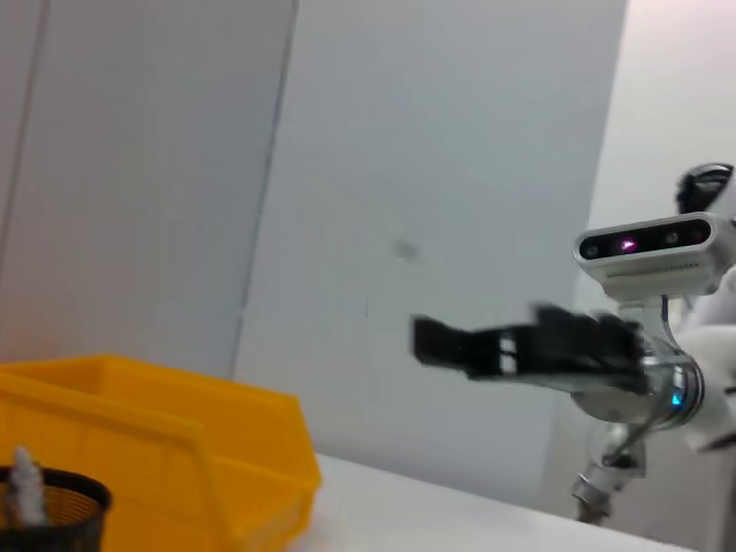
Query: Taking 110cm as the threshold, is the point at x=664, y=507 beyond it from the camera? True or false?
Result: True
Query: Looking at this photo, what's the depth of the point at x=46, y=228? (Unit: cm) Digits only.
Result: 54.8
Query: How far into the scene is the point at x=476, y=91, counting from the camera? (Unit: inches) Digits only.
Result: 32.2
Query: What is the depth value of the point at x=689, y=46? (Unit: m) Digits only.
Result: 2.209
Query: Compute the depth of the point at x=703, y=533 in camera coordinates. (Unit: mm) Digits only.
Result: 2060
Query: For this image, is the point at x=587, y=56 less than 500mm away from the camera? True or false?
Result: False
